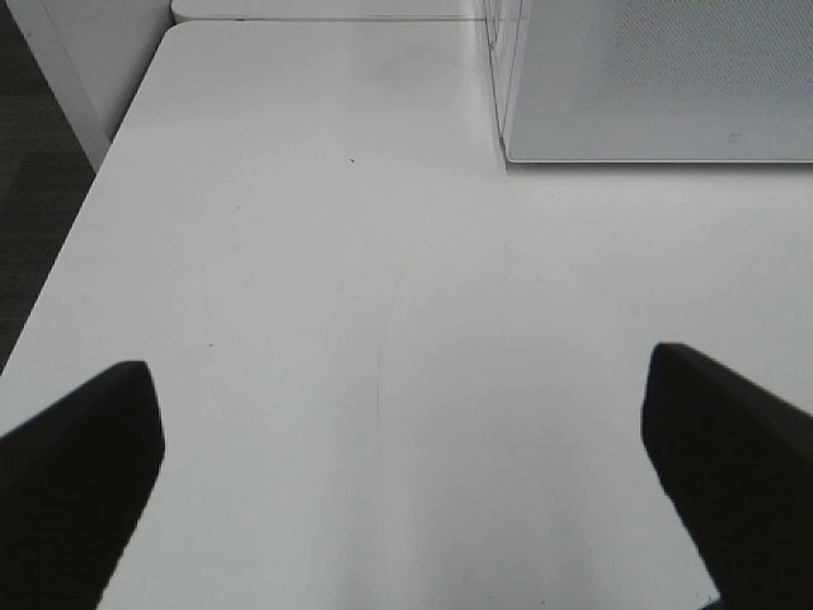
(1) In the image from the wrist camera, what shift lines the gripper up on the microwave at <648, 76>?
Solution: Needs 18.1 cm right and 4.6 cm up to point at the microwave at <648, 76>.
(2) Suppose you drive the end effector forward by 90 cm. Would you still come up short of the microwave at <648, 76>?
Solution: No
